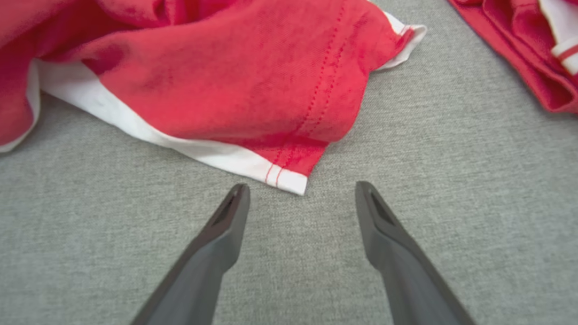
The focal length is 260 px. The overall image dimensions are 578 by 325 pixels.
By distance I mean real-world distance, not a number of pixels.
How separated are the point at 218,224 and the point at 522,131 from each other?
13.8 centimetres

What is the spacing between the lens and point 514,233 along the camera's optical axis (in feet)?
0.326

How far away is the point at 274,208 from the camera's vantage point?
0.367 ft

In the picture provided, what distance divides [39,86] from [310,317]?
0.566ft

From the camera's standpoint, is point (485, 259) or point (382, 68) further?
point (382, 68)

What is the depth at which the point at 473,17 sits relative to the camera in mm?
149

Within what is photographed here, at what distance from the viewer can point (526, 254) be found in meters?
0.096

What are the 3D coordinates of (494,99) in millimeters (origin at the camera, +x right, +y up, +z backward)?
(100, 31, -125)

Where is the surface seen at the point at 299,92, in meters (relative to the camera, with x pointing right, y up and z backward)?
(0.004, 0.026, -0.097)

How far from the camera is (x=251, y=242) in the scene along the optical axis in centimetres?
10.7

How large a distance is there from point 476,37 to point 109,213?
0.210 meters

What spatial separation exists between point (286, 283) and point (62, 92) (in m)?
0.145

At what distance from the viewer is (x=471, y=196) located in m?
0.107

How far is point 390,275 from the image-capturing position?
0.073 meters

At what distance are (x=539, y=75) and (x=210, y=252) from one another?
0.537ft

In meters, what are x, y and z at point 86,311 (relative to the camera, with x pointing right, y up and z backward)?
(-0.082, -0.060, -0.103)

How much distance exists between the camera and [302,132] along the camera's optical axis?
0.106 meters

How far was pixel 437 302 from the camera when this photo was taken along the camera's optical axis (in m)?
0.059

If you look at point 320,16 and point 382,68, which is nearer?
point 320,16

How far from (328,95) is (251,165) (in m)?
0.044

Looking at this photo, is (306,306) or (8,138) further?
(8,138)
